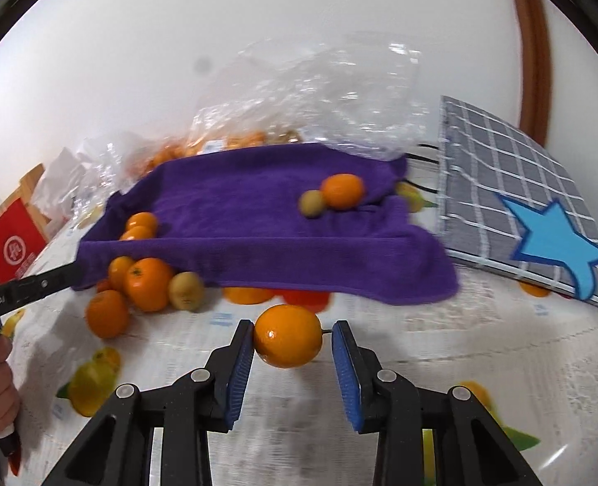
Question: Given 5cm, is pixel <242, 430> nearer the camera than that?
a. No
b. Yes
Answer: a

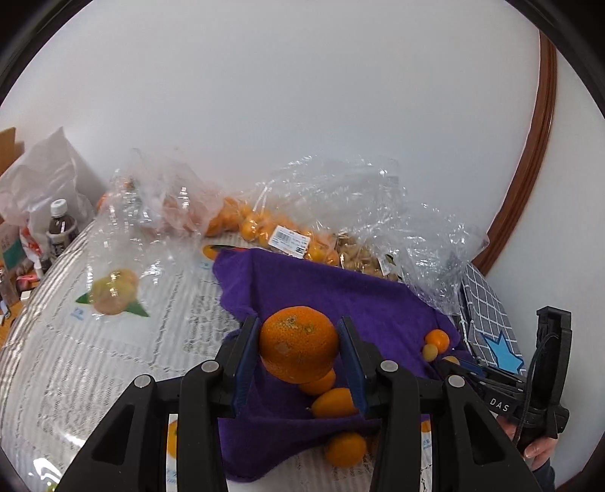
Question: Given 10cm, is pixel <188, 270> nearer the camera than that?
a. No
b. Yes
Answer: a

